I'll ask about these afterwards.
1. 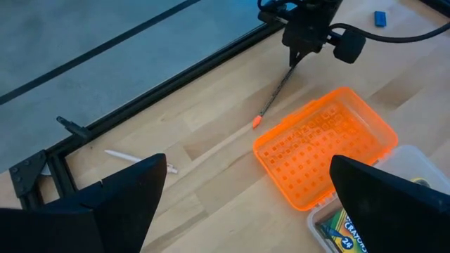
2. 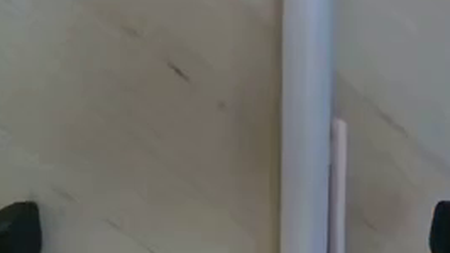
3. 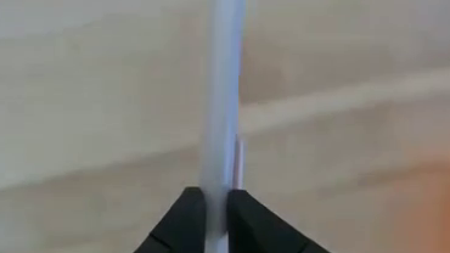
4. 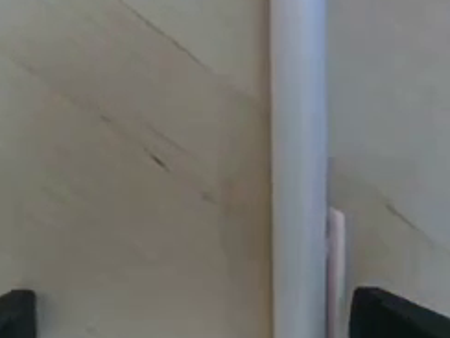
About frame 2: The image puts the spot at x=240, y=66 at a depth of 4.0 inches.
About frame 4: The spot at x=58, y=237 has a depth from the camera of 3.9 inches.
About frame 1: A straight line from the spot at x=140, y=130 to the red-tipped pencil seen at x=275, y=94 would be 10.7 inches long.
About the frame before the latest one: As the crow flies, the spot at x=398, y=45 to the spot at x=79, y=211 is 6.4 inches.
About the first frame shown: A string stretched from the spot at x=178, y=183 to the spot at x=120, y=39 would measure 62.8 inches.
